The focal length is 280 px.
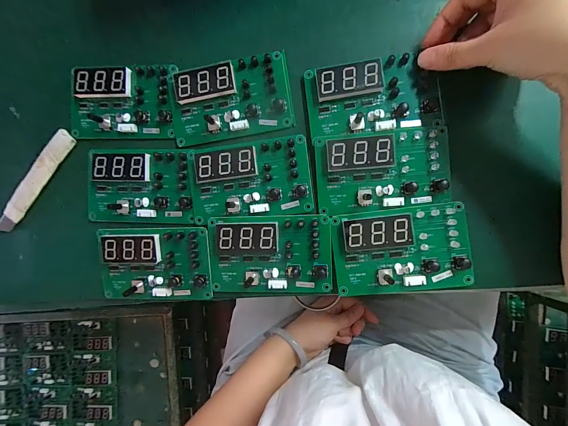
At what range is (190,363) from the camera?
76.4cm

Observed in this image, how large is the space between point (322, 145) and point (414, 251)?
0.430 feet

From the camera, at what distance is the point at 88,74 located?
0.978 feet

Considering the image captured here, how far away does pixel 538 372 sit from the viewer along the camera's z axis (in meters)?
0.64

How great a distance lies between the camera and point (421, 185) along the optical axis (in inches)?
10.35

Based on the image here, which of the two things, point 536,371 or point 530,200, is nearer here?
point 530,200

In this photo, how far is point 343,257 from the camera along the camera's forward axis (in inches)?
10.60

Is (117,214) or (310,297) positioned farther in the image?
(310,297)

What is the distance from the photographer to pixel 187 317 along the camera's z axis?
0.75 metres

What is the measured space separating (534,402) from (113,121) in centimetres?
97.4

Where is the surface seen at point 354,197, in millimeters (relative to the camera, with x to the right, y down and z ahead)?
(67, -15, 270)

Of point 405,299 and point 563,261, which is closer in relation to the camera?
point 563,261

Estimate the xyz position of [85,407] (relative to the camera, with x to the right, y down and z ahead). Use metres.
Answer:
(-0.467, 0.458, 0.667)

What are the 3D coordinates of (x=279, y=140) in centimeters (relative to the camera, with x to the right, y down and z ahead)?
(-0.4, -7.1, 27.8)

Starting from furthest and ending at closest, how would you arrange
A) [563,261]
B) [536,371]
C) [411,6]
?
[536,371]
[411,6]
[563,261]

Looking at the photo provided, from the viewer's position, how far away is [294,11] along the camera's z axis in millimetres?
284

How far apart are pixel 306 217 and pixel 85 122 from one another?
0.854ft

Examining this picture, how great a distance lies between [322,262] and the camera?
275mm

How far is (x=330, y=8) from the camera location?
0.28 meters

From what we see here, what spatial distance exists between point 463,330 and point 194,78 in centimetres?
47.6

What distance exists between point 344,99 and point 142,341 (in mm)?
691

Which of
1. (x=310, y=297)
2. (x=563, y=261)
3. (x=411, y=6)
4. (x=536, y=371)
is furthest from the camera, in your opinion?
(x=536, y=371)

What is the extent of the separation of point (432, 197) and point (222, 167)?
0.20 m
